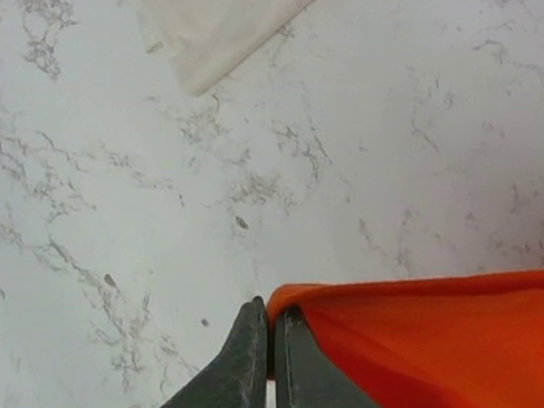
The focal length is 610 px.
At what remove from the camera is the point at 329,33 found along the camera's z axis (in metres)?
0.43

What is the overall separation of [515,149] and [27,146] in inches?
16.00

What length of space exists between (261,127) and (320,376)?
36.1 centimetres

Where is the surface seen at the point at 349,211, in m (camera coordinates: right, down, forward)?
(0.053, 0.006, 0.414)

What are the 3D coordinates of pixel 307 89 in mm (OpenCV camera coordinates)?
(25, -81, 435)

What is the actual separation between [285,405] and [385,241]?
323 mm

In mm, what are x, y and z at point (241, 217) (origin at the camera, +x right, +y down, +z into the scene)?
(-23, 11, 449)

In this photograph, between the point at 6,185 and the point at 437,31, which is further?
the point at 6,185

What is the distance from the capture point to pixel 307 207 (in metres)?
0.43

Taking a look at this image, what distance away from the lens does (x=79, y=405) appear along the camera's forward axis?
49.8 centimetres

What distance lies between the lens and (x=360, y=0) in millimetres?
423

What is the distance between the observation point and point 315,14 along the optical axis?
436 mm

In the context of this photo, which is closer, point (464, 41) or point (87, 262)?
point (464, 41)

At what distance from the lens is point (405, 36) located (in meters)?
0.41

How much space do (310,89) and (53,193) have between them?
0.25m

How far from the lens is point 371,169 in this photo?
1.345 ft

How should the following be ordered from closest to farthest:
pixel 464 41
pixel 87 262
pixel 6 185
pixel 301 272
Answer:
pixel 464 41, pixel 301 272, pixel 87 262, pixel 6 185

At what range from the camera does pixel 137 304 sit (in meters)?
0.48

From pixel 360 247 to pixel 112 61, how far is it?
0.862 feet

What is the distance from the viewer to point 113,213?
1.633 ft

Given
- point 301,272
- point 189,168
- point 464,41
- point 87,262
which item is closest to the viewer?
point 464,41

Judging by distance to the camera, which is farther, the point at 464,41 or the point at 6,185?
the point at 6,185

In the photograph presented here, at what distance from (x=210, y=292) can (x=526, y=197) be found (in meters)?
0.23
